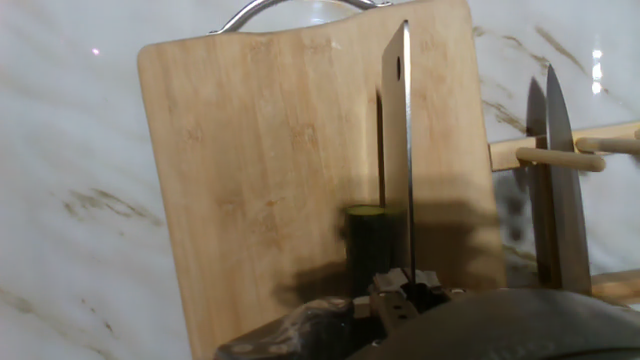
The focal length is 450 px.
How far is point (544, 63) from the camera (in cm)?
33.4
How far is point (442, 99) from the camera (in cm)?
31.8
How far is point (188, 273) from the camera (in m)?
0.33
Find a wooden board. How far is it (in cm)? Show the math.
Location: (261, 103)
Edges: (164, 204), (487, 150)
Size in the image = sqrt((487 - 164)**2 + (204 - 150)**2) = 327 px
Physical size ~ 23.4 cm
Depth = focal length * physical size / size in the image = 450 * 23.4 / 327 = 32.2 cm
